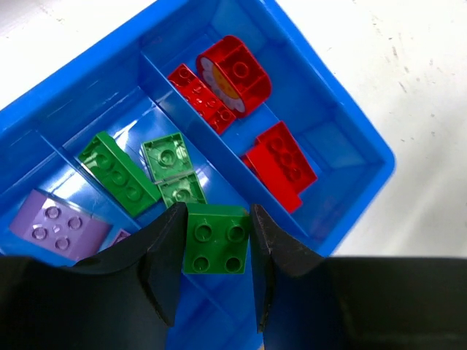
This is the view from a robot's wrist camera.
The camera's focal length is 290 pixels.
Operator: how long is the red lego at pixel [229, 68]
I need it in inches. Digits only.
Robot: 2.4
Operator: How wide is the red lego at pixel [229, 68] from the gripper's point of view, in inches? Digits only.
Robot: 1.7
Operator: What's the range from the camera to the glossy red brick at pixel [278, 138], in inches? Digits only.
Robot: 10.0
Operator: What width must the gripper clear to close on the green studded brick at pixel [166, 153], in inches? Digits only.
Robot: 1.3
